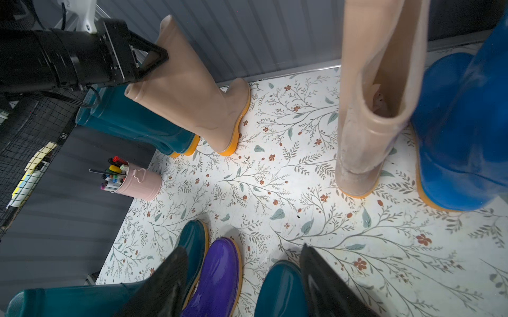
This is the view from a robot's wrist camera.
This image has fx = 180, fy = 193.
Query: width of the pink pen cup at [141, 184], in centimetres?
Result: 10.6
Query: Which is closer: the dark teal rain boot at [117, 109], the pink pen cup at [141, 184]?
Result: dark teal rain boot
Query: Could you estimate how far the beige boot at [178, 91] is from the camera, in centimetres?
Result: 32.8
